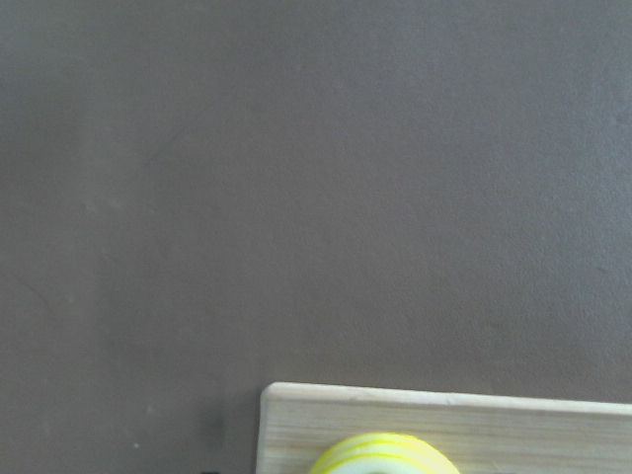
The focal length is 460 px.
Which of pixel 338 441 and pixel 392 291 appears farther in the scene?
pixel 392 291

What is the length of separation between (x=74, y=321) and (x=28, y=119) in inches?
3.87

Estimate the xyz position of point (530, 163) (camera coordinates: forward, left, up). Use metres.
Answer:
(0.188, -0.088, 0.030)

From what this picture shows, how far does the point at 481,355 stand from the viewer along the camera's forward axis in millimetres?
175

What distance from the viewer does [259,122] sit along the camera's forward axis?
7.98 inches

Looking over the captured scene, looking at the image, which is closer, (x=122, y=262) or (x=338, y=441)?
(x=338, y=441)

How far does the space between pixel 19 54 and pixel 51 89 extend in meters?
0.028

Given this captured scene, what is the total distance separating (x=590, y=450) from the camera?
0.154 meters

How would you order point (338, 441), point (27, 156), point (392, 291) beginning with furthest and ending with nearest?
point (27, 156), point (392, 291), point (338, 441)

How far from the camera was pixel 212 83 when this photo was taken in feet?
0.684

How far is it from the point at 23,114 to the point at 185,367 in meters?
0.142

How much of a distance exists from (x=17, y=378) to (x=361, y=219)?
15.8 centimetres

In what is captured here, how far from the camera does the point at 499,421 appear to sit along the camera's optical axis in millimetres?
158

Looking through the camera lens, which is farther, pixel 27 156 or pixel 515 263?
pixel 27 156

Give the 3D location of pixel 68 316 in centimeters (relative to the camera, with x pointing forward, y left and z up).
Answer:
(19.3, 10.5, -3.4)

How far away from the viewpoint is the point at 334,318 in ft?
0.600

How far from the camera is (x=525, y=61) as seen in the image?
0.197 m

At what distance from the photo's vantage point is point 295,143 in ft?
0.653

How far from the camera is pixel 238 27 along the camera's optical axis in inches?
8.39

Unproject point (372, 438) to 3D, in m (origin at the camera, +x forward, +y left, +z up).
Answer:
(0.154, -0.019, -0.069)

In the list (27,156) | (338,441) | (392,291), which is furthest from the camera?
(27,156)

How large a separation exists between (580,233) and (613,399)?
0.207 feet

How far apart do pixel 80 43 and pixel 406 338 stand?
0.666 ft
